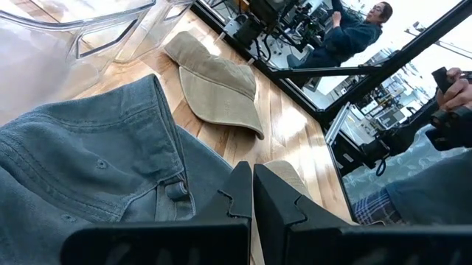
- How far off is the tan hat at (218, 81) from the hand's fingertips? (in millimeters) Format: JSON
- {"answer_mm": 333}
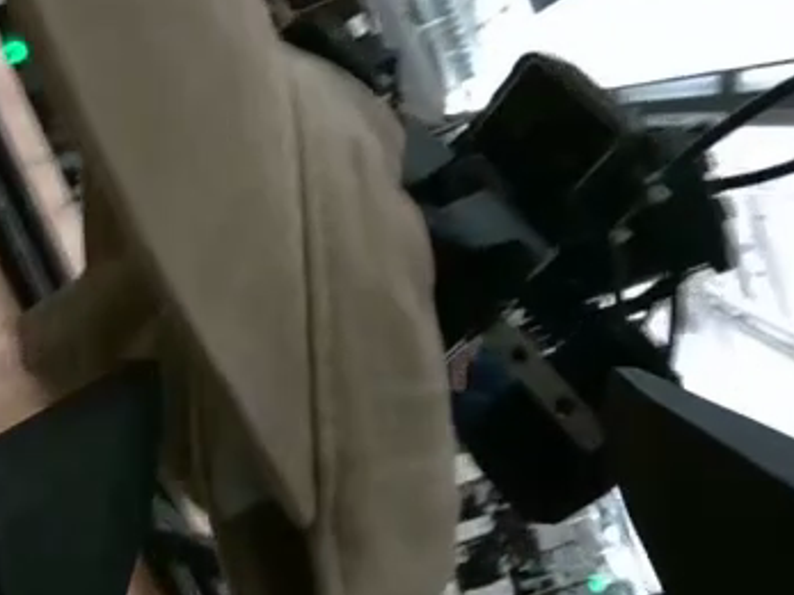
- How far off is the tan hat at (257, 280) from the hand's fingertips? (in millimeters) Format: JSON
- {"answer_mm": 34}
